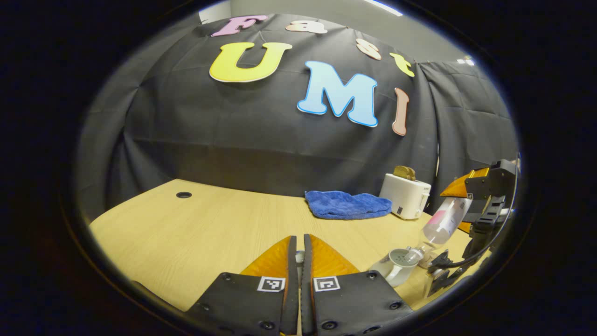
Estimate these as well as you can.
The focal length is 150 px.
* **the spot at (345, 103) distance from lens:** 0.538 m.
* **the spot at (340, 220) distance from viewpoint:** 0.423 m.
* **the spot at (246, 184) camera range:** 0.552 m.
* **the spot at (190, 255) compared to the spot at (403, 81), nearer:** The spot at (190, 255).
